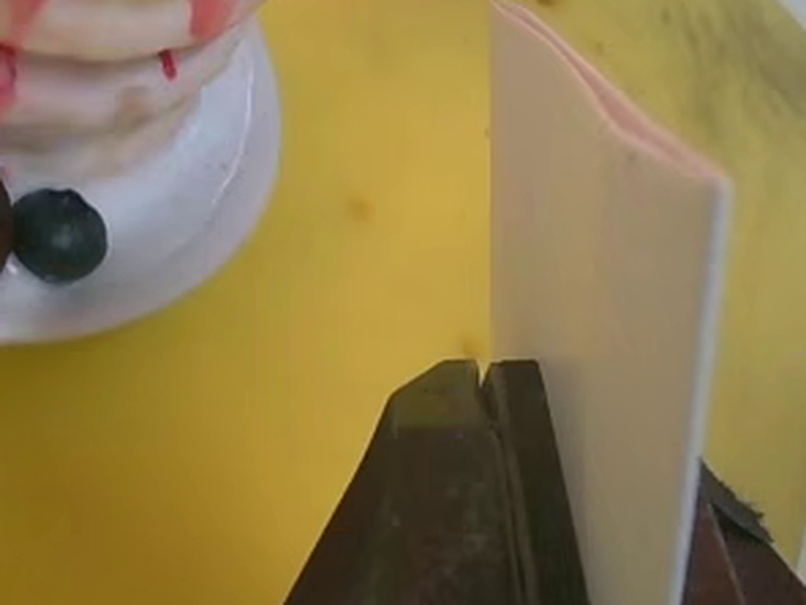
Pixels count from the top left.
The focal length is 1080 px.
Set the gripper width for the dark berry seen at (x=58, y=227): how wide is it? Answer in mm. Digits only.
11
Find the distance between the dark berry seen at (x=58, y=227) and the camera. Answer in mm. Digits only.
136
